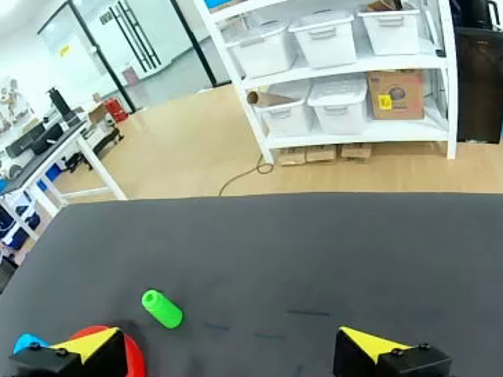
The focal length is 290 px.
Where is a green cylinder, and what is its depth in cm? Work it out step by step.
Position in the image: (168, 315)
Edges: (144, 293), (179, 323)
Size in the image = sqrt((179 - 144)^2 + (323 - 293)^2) = 46 px
Actual size: about 5.5 cm
Distance = focal length * actual size / size in the image = 290 * 5.5 / 46 = 34.7 cm
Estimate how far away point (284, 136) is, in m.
1.609
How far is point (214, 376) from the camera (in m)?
0.279
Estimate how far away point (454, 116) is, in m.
1.069
